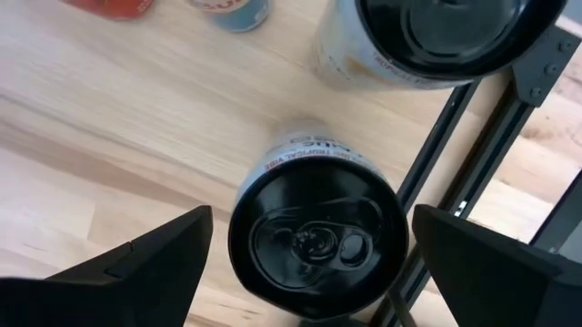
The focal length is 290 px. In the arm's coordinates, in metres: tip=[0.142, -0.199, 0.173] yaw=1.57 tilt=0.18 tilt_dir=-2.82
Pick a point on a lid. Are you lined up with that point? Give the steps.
Lid: pixel (318, 232)
Going straight down, the gripper lands at: (317, 214)
Gap right in the picture ≈ 0.000 m
Gap up in the picture ≈ -0.004 m
Picture right, in the arm's axes = (cos(yaw), sin(yaw)) = (cos(1.57), sin(1.57)) = (0.001, 1.000)
Picture up, in the arm's axes = (-sin(yaw), cos(yaw)) = (-1.000, 0.001)
Move = gap right × picture right + gap up × picture up = 0.000 × (0.001, 1.000) + (-0.004) × (-1.000, 0.001) = (0.004, 0.000) m
Target = tip + move = (0.142, -0.199) + (0.004, 0.000) = (0.146, -0.199) m
Length of the move = √(0.004² + 0.000²) = 0.004 m
Lined up (within 0.02 m)? 0.004 < 0.02, so yes
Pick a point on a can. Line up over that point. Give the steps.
Can: pixel (237, 14)
Going straight down, the gripper lands at: (317, 214)
Gap right in the picture ≈ -0.045 m
Gap up in the picture ≈ 0.093 m
Picture right, in the arm's axes = (cos(yaw), sin(yaw)) = (cos(1.57), sin(1.57)) = (0.001, 1.000)
Picture up, in the arm's axes = (-sin(yaw), cos(yaw)) = (-1.000, 0.001)
Move = gap right × picture right + gap up × picture up = -0.045 × (0.001, 1.000) + 0.093 × (-1.000, 0.001) = (-0.093, -0.045) m
Target = tip + move = (0.142, -0.199) + (-0.093, -0.045) = (0.049, -0.244) m
Length of the move = √((-0.093)² + (-0.045)²) = 0.103 m
Lined up already (within 0.02 m)? 0.103 ≥ 0.02, so no
